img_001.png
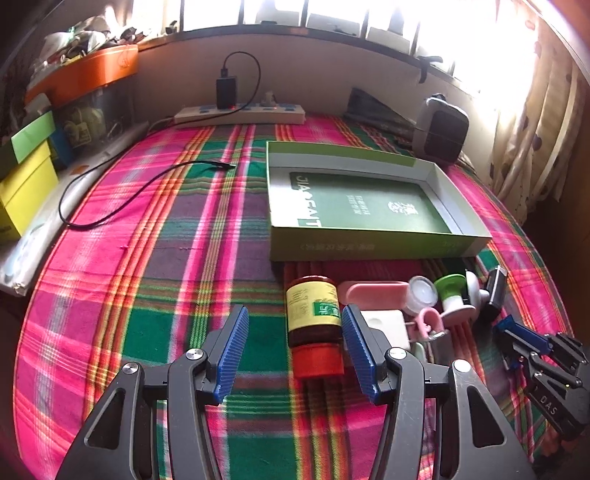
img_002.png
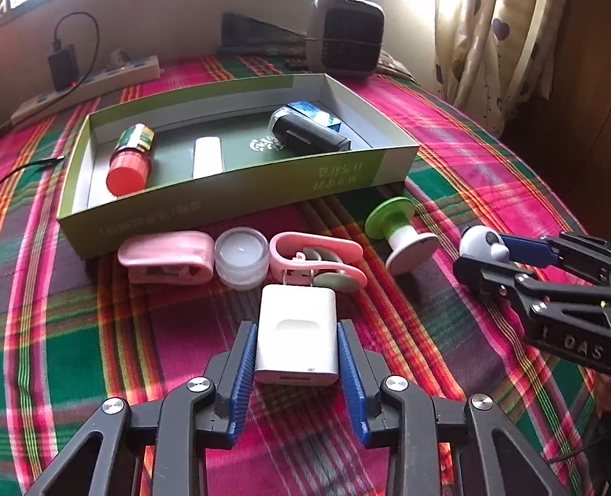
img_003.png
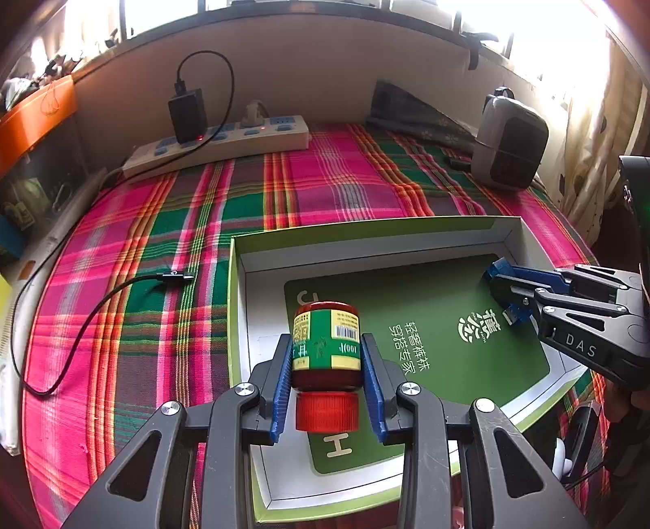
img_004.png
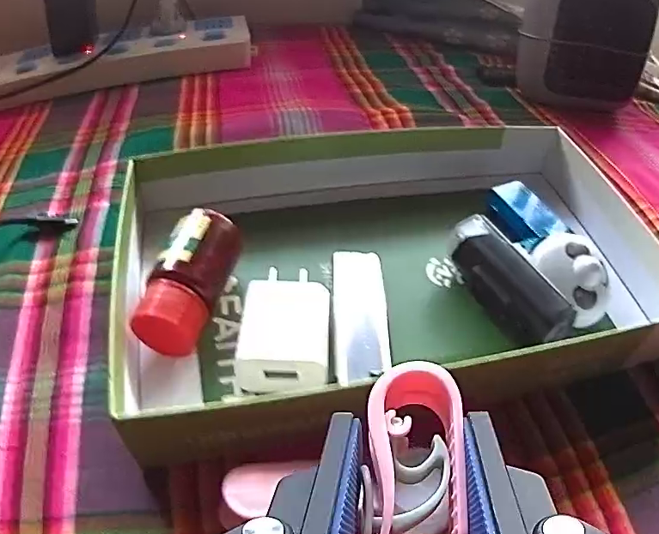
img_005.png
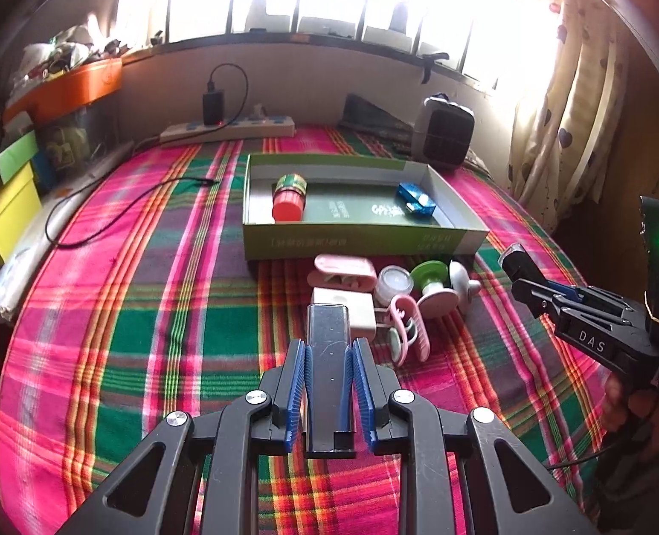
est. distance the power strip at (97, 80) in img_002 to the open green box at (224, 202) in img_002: 13.9 inches
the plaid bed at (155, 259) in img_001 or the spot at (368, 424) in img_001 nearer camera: the spot at (368, 424) in img_001
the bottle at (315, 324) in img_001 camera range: 4.4 inches
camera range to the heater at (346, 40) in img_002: 13.0 inches
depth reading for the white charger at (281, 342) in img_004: 7.3 inches
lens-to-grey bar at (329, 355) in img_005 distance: 4.5 inches
